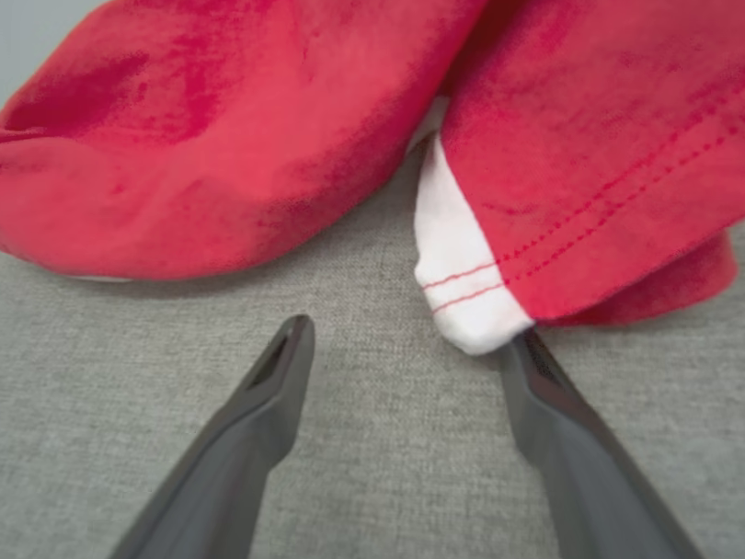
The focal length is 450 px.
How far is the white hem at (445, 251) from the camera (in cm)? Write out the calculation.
True size ≈ 1.6 cm
Endpoints: (415, 267), (483, 233)
Apparent size = √((483 − 415)² + (267 − 233)²) = 76 px
Distance from the camera = focal length × true size / apparent size = 450 × 1.6 / 76 = 9.5 cm
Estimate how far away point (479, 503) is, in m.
0.085
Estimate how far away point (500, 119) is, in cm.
9.7
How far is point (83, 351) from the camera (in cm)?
13.9
